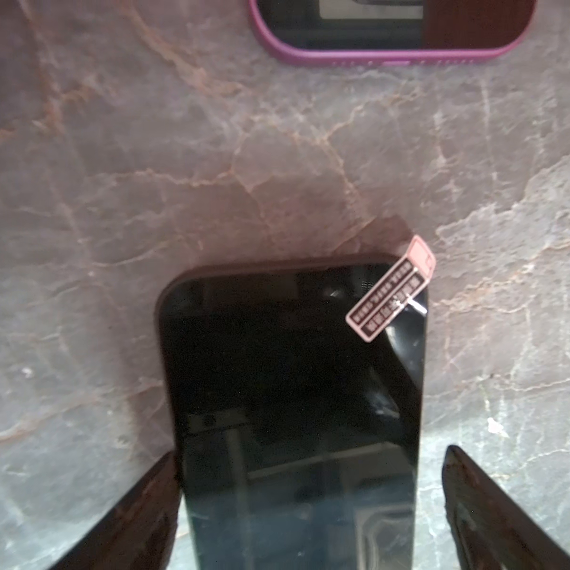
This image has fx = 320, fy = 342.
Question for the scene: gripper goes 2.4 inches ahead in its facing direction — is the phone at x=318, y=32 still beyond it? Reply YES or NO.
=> NO.
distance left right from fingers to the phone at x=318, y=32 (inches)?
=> Right: 0.1 inches.
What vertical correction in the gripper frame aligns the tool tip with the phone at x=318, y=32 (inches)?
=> Up: 4.0 inches.
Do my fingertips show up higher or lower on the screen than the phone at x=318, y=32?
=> Lower.
